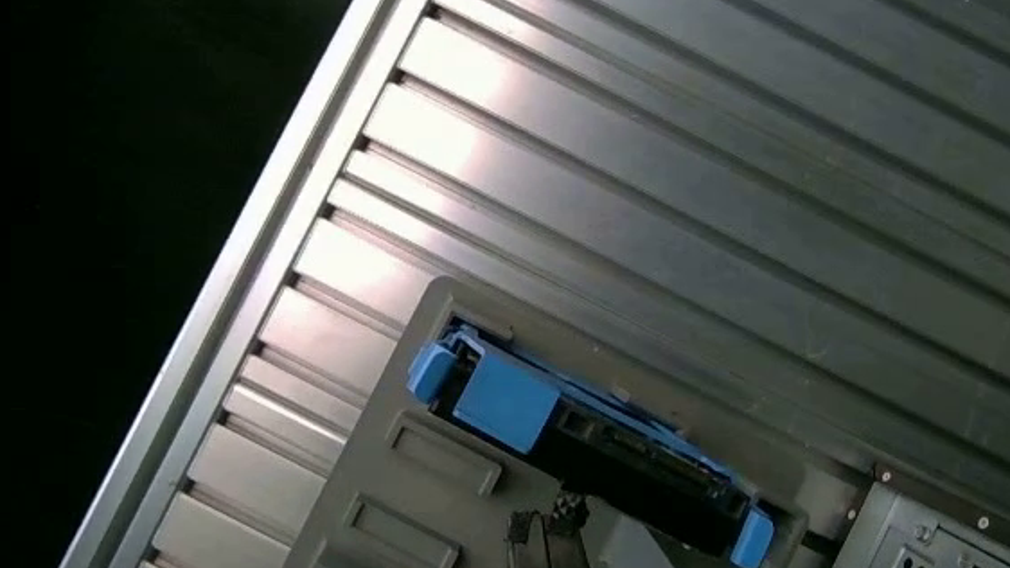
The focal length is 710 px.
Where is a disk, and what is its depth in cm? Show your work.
Location: (590, 443)
Opposite edges: (419, 353), (772, 539)
Apparent size = sqrt((772 - 419)**2 + (539 - 353)**2) = 399 px
Real size ~ 11.7 cm
Distance from the camera = focal length * real size / apparent size = 710 * 11.7 / 399 = 20.8 cm
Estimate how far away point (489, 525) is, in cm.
35.6
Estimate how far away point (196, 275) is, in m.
1.168
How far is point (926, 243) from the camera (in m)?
0.376
